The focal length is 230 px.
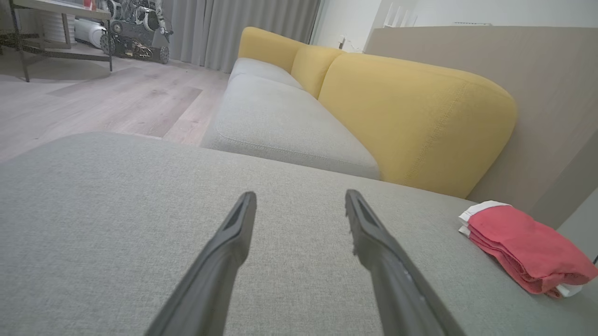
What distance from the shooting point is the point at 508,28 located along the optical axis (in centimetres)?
75.8

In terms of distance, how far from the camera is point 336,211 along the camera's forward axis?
35.2 cm

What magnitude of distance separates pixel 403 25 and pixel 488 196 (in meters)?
1.49

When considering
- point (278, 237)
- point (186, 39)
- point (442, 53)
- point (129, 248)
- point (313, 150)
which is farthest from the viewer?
point (186, 39)

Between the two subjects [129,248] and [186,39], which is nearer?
[129,248]

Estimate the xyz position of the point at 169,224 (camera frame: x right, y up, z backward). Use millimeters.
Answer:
(-140, -51, -246)

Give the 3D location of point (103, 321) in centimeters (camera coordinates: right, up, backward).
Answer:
(-14.3, -10.6, -15.9)

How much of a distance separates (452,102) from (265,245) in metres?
0.65

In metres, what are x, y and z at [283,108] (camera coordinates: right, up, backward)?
(-0.059, 0.274, -0.888)

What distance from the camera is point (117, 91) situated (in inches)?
60.66

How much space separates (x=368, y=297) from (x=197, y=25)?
3816 millimetres

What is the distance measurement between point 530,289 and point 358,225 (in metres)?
0.42

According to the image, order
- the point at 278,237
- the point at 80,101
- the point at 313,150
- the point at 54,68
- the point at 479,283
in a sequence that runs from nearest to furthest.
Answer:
the point at 278,237 < the point at 479,283 < the point at 313,150 < the point at 80,101 < the point at 54,68

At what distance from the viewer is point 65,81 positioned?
1.43 metres

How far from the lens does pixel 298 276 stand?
235 millimetres

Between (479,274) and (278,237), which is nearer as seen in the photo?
(278,237)

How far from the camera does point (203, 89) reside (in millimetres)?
2183

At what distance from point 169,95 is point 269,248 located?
1.94m

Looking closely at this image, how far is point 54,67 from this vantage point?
1588 mm

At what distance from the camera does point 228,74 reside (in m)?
3.25

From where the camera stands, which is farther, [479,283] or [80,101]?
[80,101]

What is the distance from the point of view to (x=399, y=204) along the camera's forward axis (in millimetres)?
435

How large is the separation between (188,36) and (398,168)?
3.51 meters
